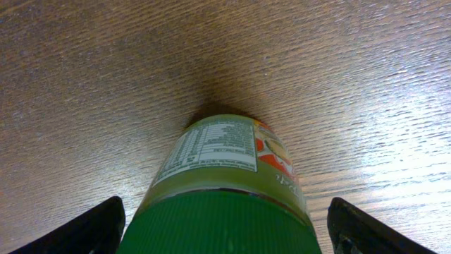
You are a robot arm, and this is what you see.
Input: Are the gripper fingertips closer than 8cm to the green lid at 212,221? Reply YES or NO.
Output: YES
